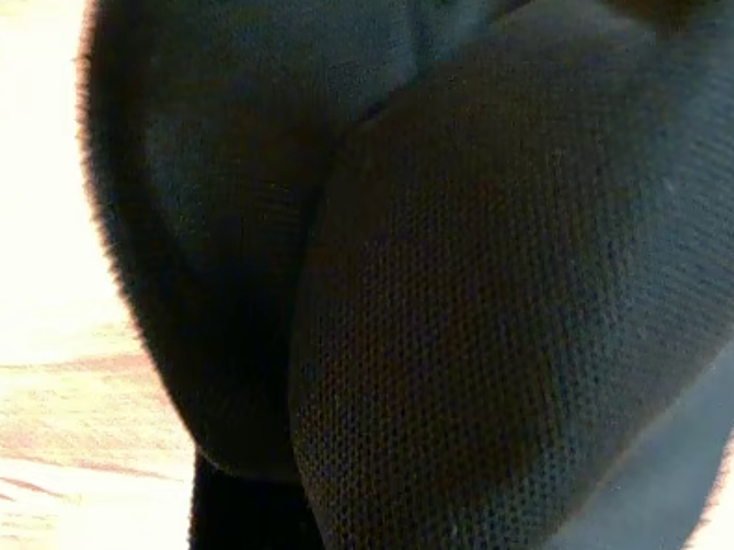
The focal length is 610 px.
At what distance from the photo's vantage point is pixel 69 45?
215 mm

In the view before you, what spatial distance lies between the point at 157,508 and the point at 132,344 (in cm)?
6.9

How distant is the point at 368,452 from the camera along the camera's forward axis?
72 millimetres

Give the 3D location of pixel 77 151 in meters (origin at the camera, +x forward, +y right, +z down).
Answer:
(0.222, -0.105, -0.045)

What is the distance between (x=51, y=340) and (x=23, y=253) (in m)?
0.035

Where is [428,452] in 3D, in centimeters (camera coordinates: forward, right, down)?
(7.0, 0.7, 2.1)

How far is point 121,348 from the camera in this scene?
234mm

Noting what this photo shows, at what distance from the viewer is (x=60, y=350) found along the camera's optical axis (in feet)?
0.772

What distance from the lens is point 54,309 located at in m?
0.233

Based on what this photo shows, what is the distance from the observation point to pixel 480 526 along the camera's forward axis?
6.6 cm

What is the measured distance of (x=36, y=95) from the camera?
0.719ft

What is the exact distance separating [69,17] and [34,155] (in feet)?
0.164

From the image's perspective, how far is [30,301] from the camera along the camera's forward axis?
0.763 ft

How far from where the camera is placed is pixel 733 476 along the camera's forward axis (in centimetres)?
23.4

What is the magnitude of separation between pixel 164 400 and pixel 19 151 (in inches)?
4.17

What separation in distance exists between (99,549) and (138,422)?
0.059m

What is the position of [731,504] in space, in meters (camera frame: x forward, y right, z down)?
(0.236, 0.148, 0.093)
